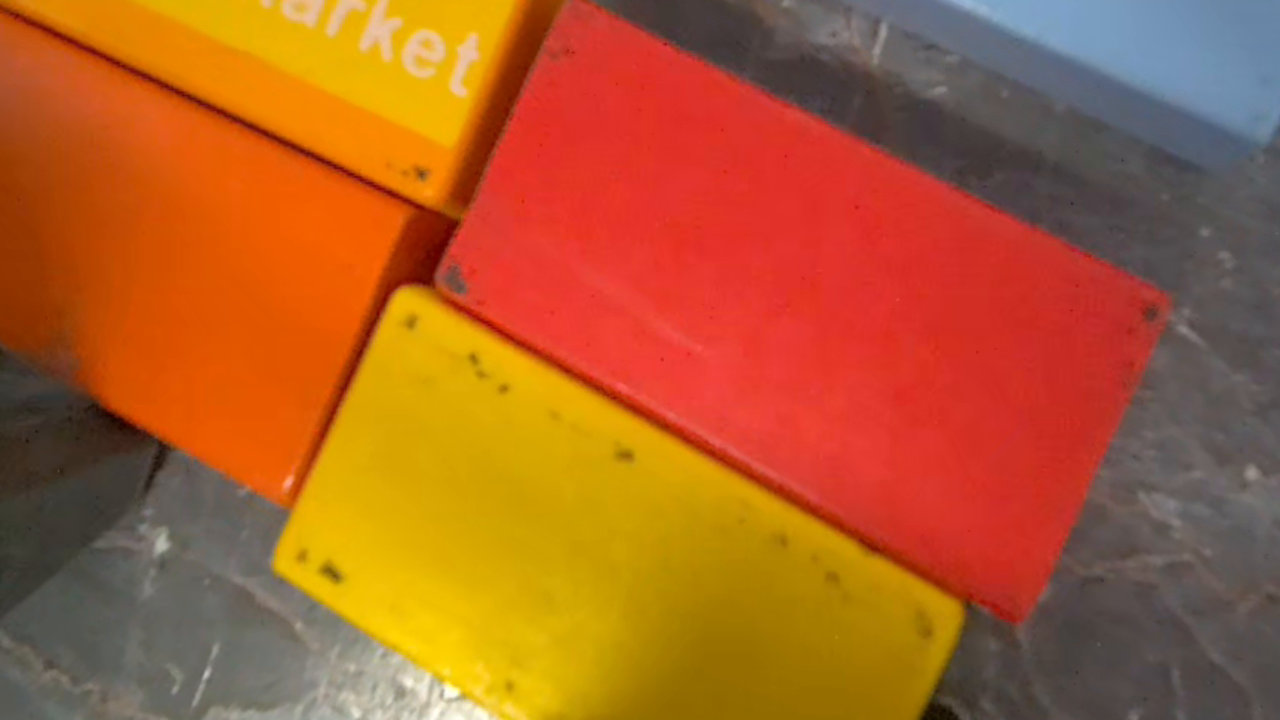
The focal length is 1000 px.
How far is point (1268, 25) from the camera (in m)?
0.084
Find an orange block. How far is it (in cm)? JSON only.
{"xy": [74, 211], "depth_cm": 10.3}
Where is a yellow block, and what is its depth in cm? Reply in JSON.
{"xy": [677, 630], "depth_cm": 8.9}
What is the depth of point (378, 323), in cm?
9.8
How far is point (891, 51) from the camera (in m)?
0.103
